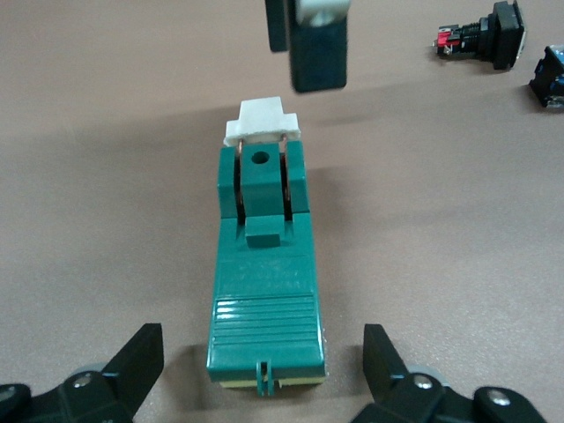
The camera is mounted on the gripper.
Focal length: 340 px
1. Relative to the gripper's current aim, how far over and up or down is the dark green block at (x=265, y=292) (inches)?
0.1 inches to the right, 1.4 inches up
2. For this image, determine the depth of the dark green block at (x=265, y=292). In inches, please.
about 5.3 inches
